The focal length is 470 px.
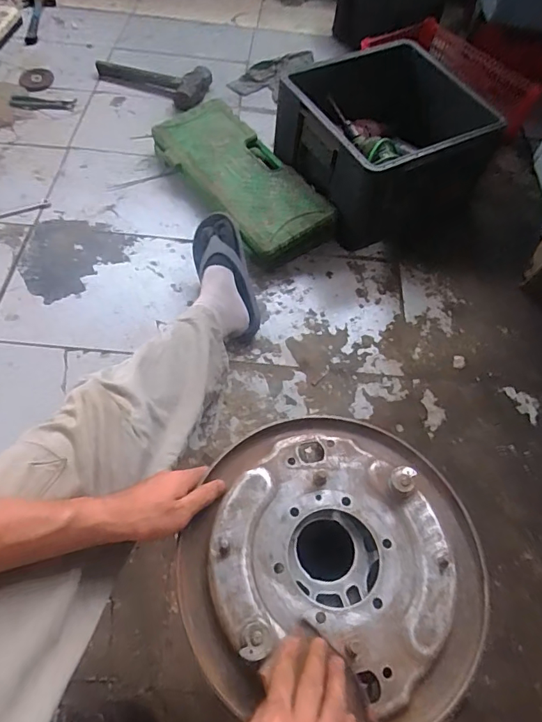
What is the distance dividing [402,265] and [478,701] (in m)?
0.78

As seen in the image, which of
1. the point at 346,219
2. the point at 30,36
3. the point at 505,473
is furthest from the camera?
the point at 30,36

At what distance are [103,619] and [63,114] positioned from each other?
119.1 cm

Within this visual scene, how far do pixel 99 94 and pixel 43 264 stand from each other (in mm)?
600

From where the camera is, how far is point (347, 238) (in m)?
1.03

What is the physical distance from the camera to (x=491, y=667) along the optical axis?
0.66 meters

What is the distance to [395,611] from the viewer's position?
0.44m

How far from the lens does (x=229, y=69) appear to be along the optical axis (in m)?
1.35

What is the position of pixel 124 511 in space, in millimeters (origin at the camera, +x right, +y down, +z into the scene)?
(-135, 139, 434)

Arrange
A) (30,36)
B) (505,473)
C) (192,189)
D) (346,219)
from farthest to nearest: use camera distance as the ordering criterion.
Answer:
1. (30,36)
2. (192,189)
3. (346,219)
4. (505,473)

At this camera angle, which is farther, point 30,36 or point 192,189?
point 30,36

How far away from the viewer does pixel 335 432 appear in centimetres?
54.4

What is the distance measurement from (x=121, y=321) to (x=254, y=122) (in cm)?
74.5

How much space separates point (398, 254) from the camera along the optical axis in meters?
1.04

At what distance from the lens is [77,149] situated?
3.809 ft

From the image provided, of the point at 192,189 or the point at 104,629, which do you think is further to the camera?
the point at 192,189

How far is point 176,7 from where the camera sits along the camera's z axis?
4.976 feet

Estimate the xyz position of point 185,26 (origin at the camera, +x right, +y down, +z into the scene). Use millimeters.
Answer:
(-269, -1054, 1476)

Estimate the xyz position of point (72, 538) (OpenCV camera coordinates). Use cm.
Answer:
(-16.6, 14.9, 39.2)

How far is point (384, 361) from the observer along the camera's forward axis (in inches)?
35.58

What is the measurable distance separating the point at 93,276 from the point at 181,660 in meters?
0.71

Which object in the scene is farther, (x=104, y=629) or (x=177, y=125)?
(x=177, y=125)

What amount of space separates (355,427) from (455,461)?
0.34m
